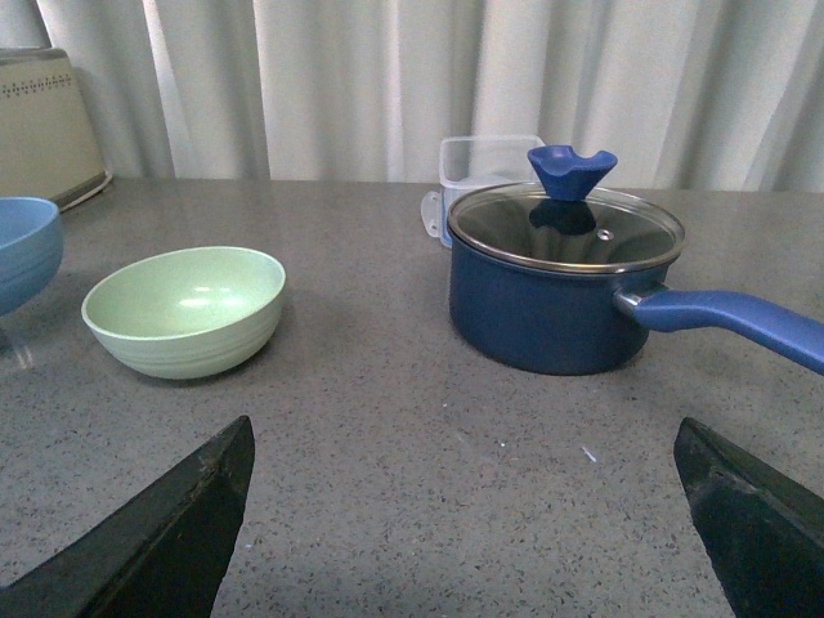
If the arm reached for the image centre instead of the blue bowl at [18, 260], which way would it be off from the blue bowl at [18, 260], right or left?
Answer:
right
If the blue bowl at [18, 260] were nudged toward the picture's centre line, which way would it travel, right or left?
Answer:
right
